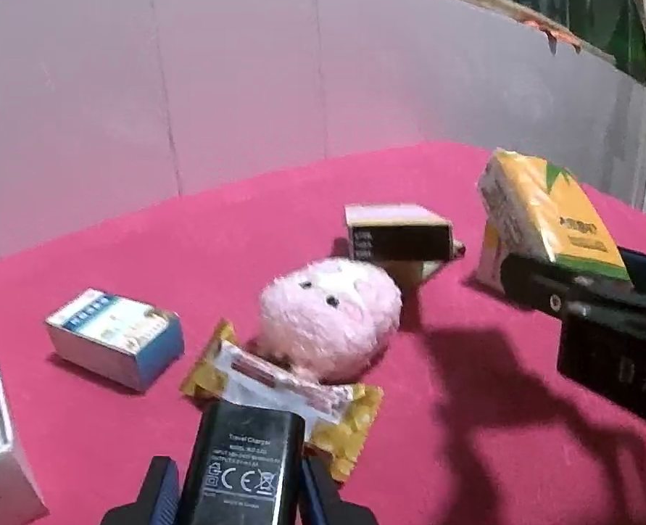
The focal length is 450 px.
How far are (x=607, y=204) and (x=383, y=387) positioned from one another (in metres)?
0.452

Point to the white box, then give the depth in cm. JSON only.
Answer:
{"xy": [3, 481], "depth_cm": 10.8}

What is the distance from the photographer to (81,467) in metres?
0.148

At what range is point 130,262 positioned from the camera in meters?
0.309

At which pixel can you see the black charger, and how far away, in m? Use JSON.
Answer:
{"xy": [240, 486], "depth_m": 0.091}

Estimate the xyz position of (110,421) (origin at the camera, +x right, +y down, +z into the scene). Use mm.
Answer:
(-94, 69, 173)

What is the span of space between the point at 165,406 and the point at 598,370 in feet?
0.563

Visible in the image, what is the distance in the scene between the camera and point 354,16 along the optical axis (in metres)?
0.496

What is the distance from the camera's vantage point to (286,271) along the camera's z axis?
294 millimetres

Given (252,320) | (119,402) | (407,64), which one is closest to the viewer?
(119,402)

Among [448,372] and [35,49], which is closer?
[448,372]

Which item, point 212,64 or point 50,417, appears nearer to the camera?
point 50,417

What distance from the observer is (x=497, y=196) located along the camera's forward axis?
191 millimetres

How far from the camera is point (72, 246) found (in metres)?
0.342

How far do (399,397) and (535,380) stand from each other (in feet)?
0.252

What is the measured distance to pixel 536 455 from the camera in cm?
16.4

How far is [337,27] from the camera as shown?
48.7 centimetres

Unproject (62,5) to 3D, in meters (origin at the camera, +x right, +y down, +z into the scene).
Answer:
(-0.205, -0.240, 0.295)

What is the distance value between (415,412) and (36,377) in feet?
0.637

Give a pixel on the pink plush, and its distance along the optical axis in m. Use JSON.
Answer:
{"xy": [329, 318], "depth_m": 0.188}
